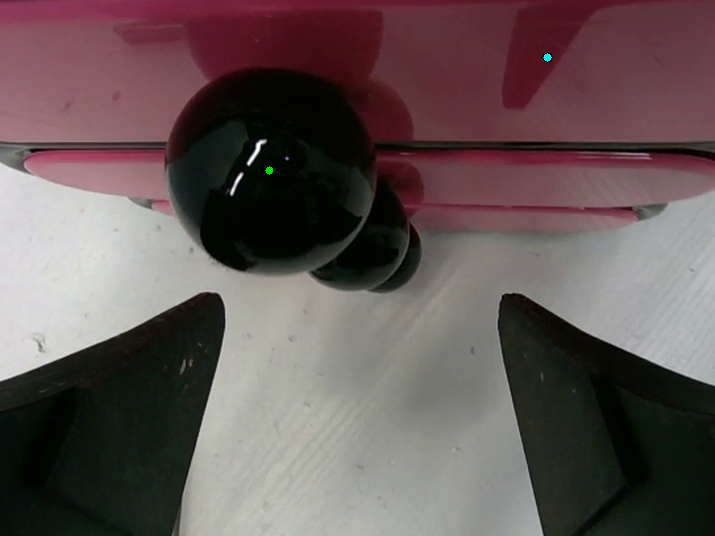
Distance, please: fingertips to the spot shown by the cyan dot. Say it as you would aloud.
Ten centimetres
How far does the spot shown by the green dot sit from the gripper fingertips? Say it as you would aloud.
Nine centimetres
